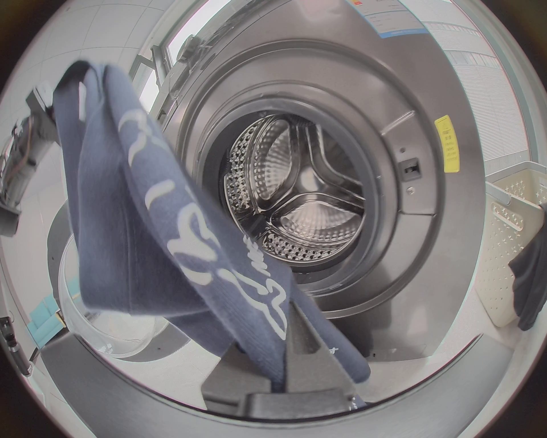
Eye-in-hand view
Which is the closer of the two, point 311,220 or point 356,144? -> Point 356,144 is in front.
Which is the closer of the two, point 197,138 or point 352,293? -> Point 352,293 is in front.
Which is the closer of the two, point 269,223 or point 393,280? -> Point 393,280 is in front.
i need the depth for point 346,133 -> 5.2 in or so.
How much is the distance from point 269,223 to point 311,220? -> ~7.1 in
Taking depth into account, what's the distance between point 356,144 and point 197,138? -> It comes to 10.2 in.
